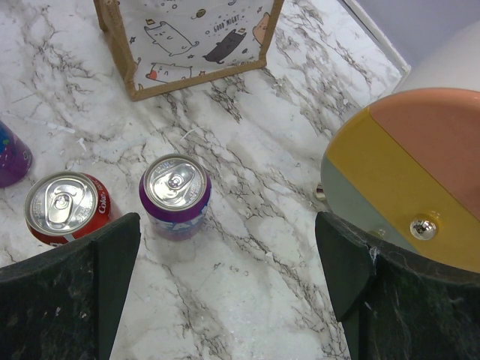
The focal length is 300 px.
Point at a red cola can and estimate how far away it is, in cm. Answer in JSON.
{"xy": [67, 205], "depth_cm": 23.3}
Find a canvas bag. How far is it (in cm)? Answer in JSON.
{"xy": [170, 45], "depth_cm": 34.8}
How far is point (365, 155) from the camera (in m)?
0.275
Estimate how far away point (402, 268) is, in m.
0.075
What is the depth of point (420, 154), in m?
0.231
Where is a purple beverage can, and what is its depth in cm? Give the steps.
Pixel: (175, 184)
Endpoints: (139, 189), (208, 204)
Size in pixels = sqrt((208 - 139)^2 + (204 - 189)^2) = 71 px
Real size: about 6.1 cm
Distance = focal length * real size / size in pixels = 300 * 6.1 / 71 = 25.8 cm
